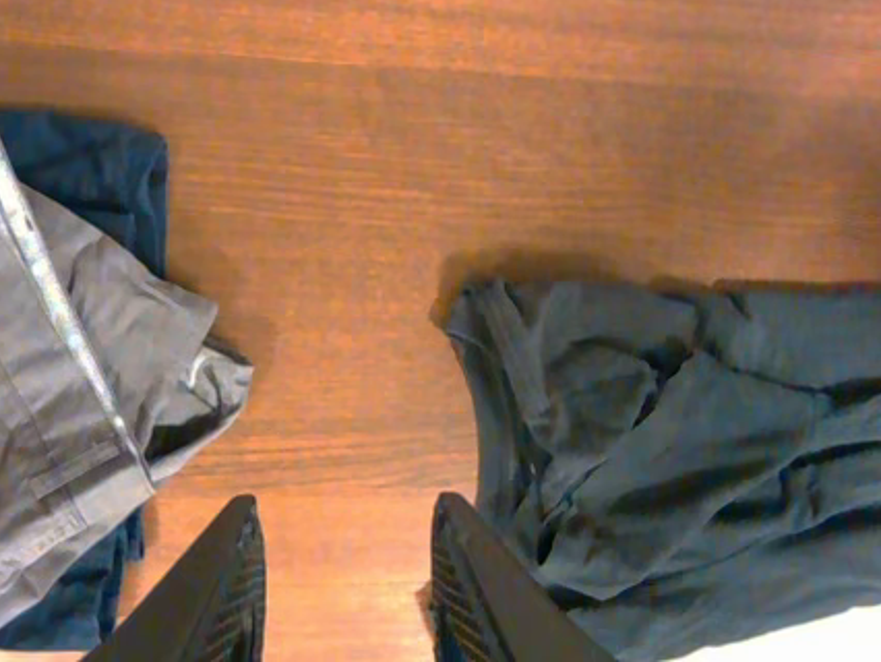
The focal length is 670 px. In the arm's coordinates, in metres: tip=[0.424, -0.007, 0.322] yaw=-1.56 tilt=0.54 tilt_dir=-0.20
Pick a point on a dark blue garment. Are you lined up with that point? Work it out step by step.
Dark blue garment: pixel (92, 162)
Spot straight below the gripper: (287, 380)
Error right in the image ≈ -0.120 m
Error up in the image ≈ 0.130 m
Image right, in the arm's axes = (cos(yaw), sin(yaw)) = (cos(-1.56), sin(-1.56)) = (0.011, -1.000)
Image up, in the arm's axes = (-sin(yaw), cos(yaw)) = (1.000, 0.011)
Move = error right * image right + error up * image up = -0.120 * (0.011, -1.000) + 0.130 * (1.000, 0.011) = (0.129, 0.121) m
New position = tip + move = (0.424, -0.007) + (0.129, 0.121) = (0.553, 0.114) m
Distance to move = sqrt(0.129^2 + 0.121^2) = 0.177 m
Lined up (within 0.02 m)? 0.177 >= 0.02, so no
